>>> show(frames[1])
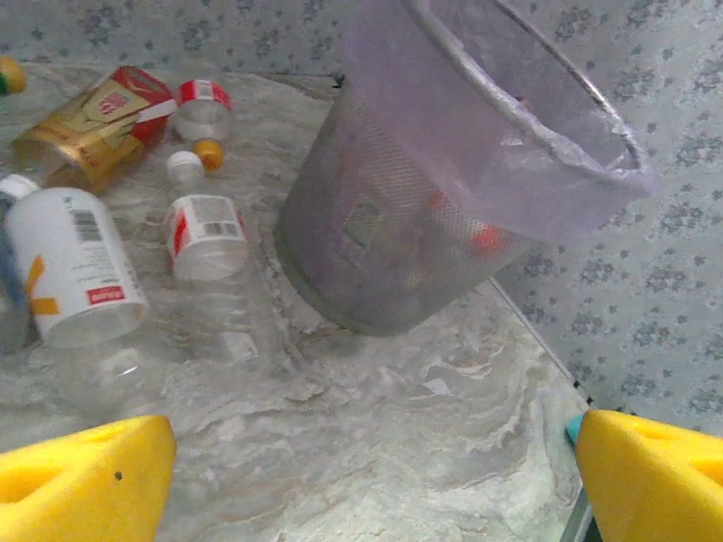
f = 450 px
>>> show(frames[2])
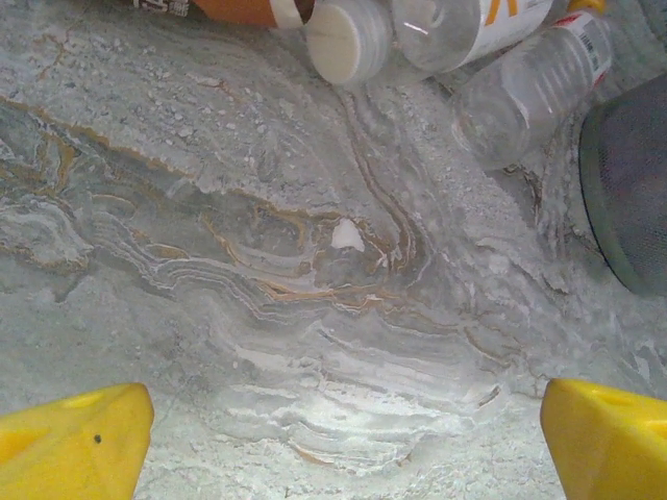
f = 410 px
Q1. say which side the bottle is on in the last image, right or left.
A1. right

